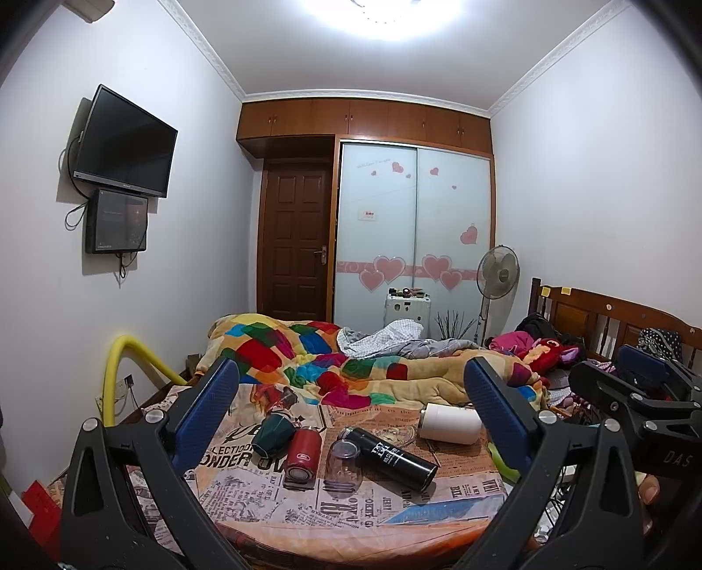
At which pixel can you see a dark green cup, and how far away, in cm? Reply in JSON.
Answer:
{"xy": [272, 433], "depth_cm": 46.6}

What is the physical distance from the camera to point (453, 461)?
0.45 metres

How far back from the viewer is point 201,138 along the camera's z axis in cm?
162.5

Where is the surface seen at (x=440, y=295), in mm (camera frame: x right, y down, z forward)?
(827, 114, 2418)

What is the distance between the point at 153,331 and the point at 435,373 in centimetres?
157.7

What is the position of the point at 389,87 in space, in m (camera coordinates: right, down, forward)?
(0.361, -1.839, 2.026)

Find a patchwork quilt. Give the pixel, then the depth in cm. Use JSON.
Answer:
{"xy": [306, 355], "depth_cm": 116.4}

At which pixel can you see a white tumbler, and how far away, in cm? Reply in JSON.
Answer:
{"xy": [449, 422], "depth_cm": 49.4}

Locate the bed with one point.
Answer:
[395, 532]

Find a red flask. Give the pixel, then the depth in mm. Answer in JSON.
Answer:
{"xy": [302, 454], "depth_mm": 418}

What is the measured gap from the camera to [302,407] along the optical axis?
73.2 cm

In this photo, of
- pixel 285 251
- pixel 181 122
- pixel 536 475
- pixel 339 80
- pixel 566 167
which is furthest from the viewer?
pixel 285 251

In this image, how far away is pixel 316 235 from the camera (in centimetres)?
299.7

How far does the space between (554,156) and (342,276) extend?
80.05 inches

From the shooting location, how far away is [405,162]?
2.29 m

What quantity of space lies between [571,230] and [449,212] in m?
1.24

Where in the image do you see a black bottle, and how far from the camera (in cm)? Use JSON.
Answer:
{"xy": [390, 456], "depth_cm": 41.4}

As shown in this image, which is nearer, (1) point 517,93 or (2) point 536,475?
(2) point 536,475

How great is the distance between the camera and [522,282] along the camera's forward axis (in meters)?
1.86

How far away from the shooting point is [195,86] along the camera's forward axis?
4.344ft

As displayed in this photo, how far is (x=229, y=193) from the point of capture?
7.623 feet

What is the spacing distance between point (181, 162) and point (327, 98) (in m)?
1.53

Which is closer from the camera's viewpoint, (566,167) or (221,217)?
(566,167)
